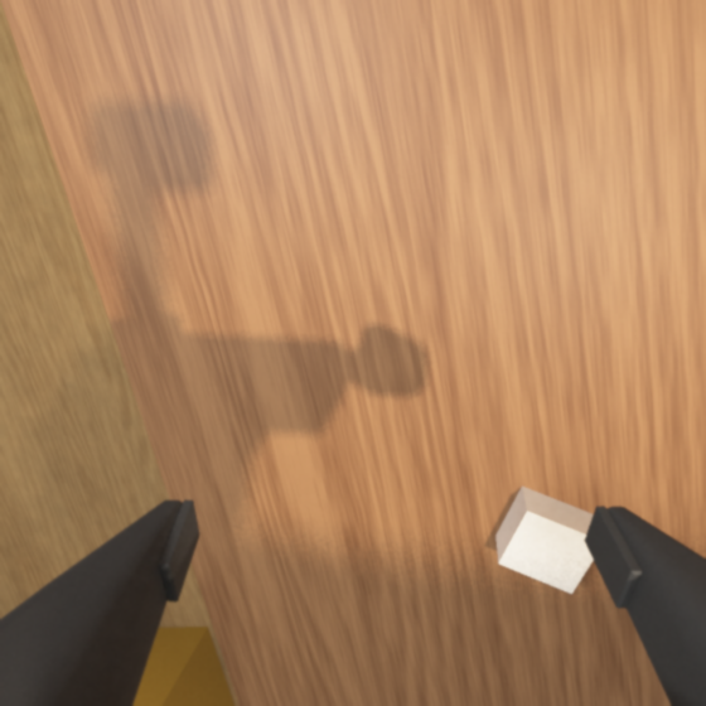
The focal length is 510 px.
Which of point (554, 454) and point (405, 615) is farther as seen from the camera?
point (405, 615)

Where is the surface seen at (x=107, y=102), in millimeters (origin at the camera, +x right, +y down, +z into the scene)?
(-161, -165, 335)

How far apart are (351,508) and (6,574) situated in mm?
1591

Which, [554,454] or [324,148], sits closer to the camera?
[324,148]

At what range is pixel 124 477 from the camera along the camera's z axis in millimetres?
1294

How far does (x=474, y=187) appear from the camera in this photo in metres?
0.305

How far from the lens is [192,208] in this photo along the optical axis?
344 millimetres

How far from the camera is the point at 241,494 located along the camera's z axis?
40.7 cm

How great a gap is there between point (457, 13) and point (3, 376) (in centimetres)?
139.0

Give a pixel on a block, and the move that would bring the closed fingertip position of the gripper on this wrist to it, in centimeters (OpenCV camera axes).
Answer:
(545,540), offset (11.7, 8.6, 22.2)

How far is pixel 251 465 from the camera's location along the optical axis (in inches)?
15.60

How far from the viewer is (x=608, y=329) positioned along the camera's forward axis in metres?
0.313

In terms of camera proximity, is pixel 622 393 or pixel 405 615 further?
pixel 405 615

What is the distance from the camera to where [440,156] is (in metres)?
0.304

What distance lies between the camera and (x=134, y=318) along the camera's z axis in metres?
0.379

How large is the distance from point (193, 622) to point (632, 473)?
1.395 meters

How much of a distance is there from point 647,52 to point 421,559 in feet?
1.164

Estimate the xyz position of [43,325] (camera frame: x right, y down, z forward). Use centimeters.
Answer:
(-73.6, -6.4, 120.8)
